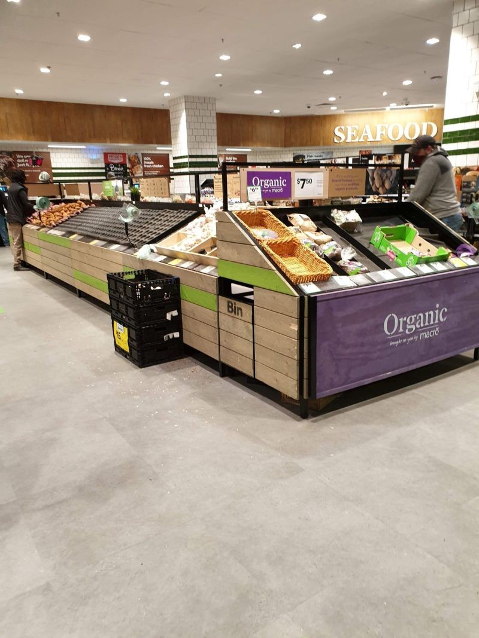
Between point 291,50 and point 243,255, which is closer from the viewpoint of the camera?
point 243,255

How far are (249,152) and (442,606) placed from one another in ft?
63.8

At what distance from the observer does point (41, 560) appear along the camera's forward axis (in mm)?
1979

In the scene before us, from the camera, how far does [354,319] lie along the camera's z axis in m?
3.09

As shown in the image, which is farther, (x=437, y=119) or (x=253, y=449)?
(x=437, y=119)

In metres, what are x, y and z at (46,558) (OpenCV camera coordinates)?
(-0.82, 1.01, 1.99)

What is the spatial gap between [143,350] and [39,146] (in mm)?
13356

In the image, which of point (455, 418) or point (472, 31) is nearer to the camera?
point (455, 418)

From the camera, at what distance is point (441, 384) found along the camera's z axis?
359 centimetres

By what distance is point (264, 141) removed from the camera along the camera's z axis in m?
17.5

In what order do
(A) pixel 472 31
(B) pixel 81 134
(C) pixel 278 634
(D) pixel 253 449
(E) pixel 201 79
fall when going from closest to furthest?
(C) pixel 278 634 → (D) pixel 253 449 → (A) pixel 472 31 → (E) pixel 201 79 → (B) pixel 81 134

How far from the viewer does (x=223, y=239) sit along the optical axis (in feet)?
11.6

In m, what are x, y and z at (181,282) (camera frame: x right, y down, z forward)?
(-0.52, -0.33, 4.21)

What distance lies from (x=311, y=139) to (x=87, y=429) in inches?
650

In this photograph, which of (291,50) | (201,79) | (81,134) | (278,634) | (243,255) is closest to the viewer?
(278,634)

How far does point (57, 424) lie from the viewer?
3.20 m

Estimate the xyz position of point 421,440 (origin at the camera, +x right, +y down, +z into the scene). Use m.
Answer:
(1.09, 0.73, 2.82)

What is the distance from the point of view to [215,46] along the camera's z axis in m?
8.30

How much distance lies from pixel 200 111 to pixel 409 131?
7242mm

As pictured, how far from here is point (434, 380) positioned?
367cm

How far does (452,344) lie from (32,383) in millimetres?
3425

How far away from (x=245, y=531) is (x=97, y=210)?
265 inches

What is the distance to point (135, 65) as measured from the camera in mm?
9336
